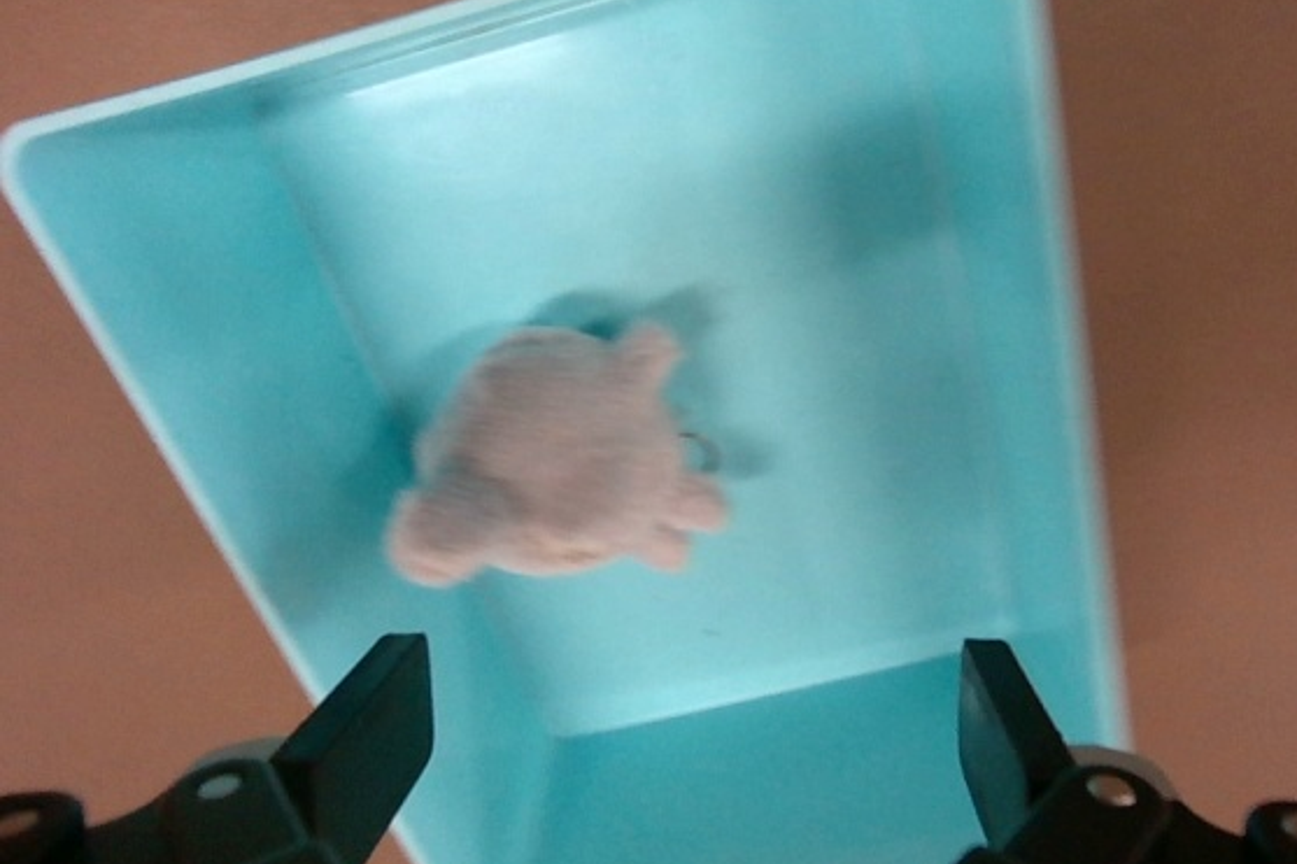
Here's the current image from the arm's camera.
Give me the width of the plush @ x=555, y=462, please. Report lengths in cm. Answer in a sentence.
Measured across, the plush @ x=555, y=462 comes to 8.9 cm.

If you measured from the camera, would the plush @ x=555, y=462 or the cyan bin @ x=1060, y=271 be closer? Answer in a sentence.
When the plush @ x=555, y=462 and the cyan bin @ x=1060, y=271 are compared by distance to the camera, the closer is the cyan bin.

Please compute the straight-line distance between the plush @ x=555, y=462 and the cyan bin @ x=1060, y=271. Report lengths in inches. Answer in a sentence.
Measured in 3D, the distance from the plush @ x=555, y=462 to the cyan bin @ x=1060, y=271 is 6.2 in.

